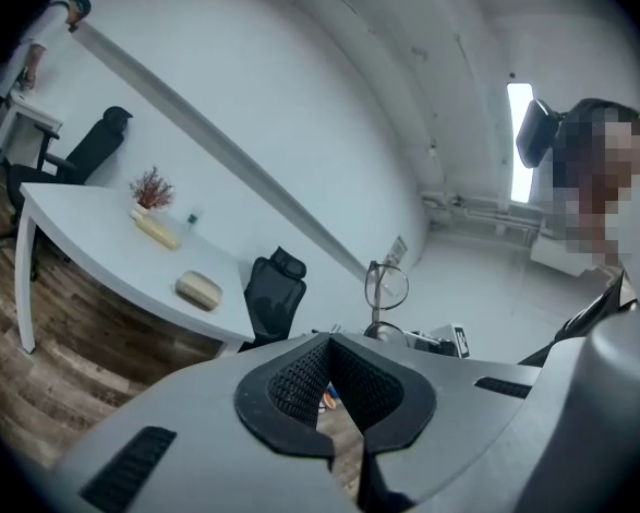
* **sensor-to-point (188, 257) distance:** 0.73 metres
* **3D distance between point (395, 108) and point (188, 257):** 2.43 metres
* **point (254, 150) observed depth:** 1.06 metres
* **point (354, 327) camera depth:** 2.64 metres
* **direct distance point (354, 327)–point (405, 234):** 1.75 metres
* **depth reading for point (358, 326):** 2.67 metres
